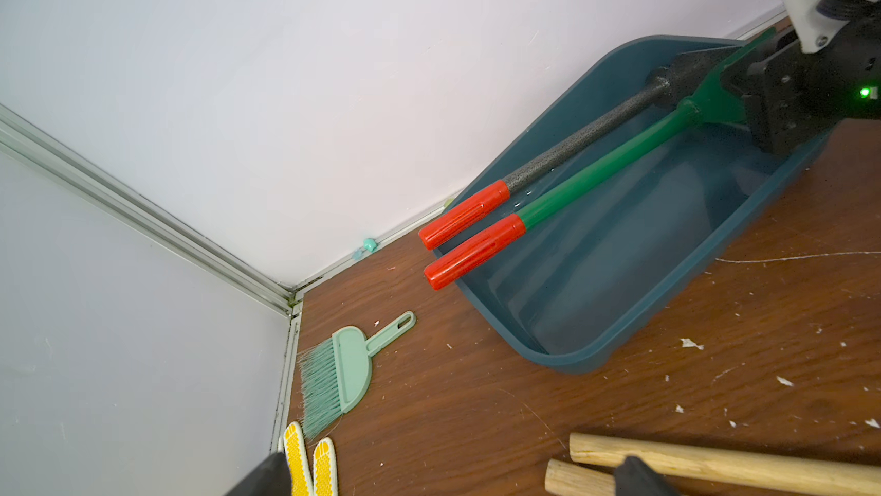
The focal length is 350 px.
Compared with the fingertips, the green shaft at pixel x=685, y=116 sits off to the side by 23.3 centimeters to the right.
Compared with the fingertips, the mint green plastic hand brush sits off to the side by 15.0 centimeters to the left.
Compared with the fingertips, the handle at pixel x=394, y=330 sits off to the side by 7.0 centimeters to the left.
For the fingertips to be even with the green shaft, the arm must advance 30.3 centimeters.
The gripper's remaining advance to be level with the mint green plastic hand brush is 30.0 centimeters.
